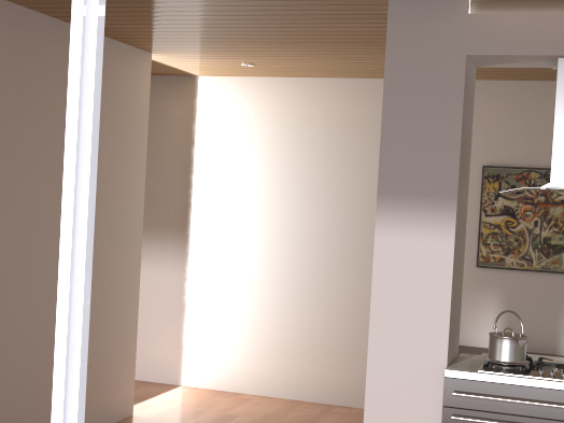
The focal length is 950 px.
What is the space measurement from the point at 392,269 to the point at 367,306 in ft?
10.1

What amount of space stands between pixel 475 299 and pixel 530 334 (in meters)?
0.49

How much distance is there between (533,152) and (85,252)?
6.36 meters

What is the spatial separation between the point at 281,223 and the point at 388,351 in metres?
3.38

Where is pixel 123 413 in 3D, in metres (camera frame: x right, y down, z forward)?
(-1.16, 1.48, 6.97)

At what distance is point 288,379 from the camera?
8009 mm

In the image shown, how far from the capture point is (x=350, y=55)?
664 centimetres

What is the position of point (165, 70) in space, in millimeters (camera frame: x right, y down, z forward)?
(-981, -1183, 8034)

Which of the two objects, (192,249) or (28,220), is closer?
(28,220)

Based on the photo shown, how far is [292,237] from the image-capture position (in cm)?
800

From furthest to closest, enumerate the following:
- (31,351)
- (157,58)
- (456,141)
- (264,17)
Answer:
(157,58) > (31,351) > (264,17) > (456,141)

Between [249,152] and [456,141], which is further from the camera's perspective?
[249,152]

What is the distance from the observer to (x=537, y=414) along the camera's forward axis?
446 cm

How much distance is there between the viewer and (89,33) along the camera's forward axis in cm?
146

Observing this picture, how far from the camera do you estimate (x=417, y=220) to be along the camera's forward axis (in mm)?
4719

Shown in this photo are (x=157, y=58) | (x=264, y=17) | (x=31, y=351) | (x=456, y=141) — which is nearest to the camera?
(x=456, y=141)

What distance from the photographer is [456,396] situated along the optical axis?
4573 millimetres

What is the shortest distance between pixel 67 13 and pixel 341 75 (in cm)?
273

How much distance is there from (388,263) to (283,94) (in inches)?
139

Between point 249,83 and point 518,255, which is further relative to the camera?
point 249,83

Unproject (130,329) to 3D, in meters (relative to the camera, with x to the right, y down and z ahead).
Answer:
(-1.11, 0.87, 7.01)

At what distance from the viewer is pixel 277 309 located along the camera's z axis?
8.04 metres

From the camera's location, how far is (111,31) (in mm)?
6209
